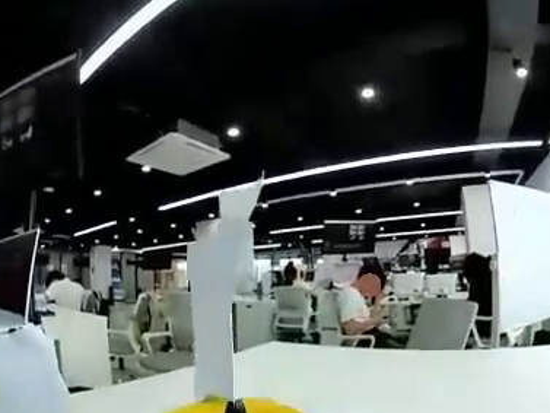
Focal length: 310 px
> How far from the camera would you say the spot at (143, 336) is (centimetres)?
215 centimeters
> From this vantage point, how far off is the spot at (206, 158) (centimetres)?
368 centimeters
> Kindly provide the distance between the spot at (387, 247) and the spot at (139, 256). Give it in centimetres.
445 centimeters
